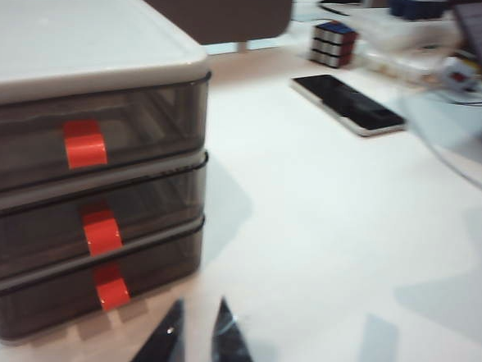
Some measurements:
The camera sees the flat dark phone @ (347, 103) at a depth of 49.8 centimeters.
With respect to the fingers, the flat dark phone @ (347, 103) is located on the right.
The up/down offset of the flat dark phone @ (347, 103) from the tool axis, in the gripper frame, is 8.9 centimeters down.
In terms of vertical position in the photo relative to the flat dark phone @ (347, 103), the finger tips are further down.
